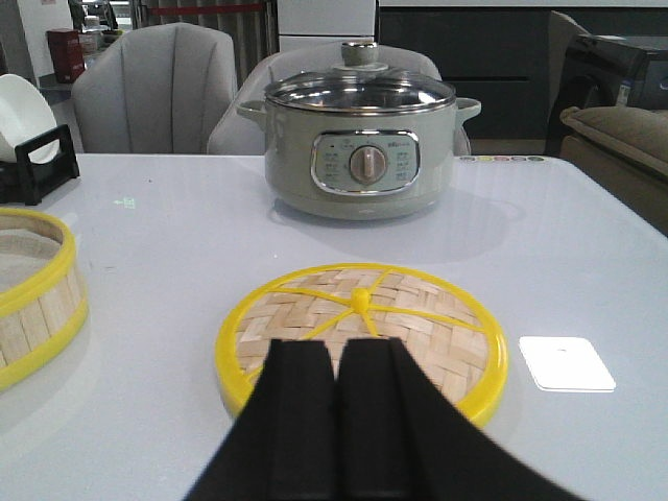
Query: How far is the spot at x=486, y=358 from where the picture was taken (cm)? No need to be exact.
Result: 37 centimetres
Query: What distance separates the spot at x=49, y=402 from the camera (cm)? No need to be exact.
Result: 36 centimetres
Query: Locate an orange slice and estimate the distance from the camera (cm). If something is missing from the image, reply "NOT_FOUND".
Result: NOT_FOUND
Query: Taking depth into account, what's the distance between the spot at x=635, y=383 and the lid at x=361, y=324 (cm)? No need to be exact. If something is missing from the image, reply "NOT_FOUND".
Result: 20 centimetres
